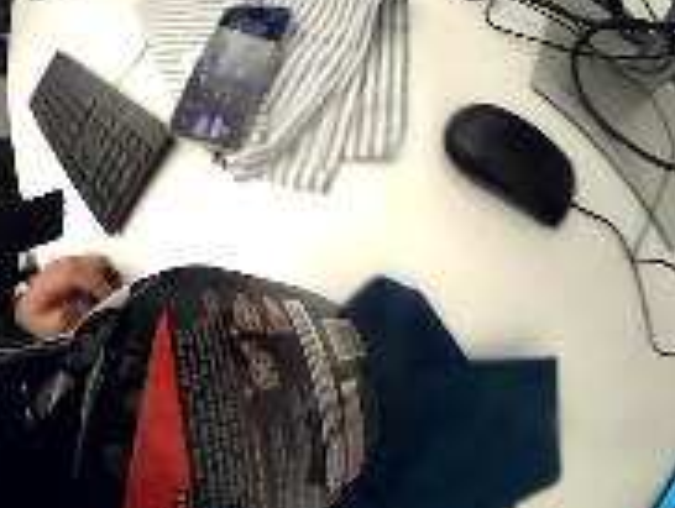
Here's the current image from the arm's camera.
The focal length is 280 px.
### Looking at this photo, is the spot at pixel <476, 153> farther from the camera than the spot at pixel <142, 16>? True or false?
False

### Going by depth from the camera, is the spot at pixel <183, 1> the nearer one relative to the spot at pixel <42, 309>? True or false?
False

### Range to the spot at pixel <487, 198>?
Close to 20.2 cm.

### Which is farther away in this picture, the spot at pixel <387, 331> or the spot at pixel <83, 183>?
The spot at pixel <83, 183> is more distant.

### Can you estimate how far the spot at pixel <183, 1> is from the spot at pixel <476, 153>?
About 37.7 cm apart.

### Estimate the true distance between the spot at pixel <142, 16> and the spot at pixel <42, 309>.
About 40.2 cm, straight-line.

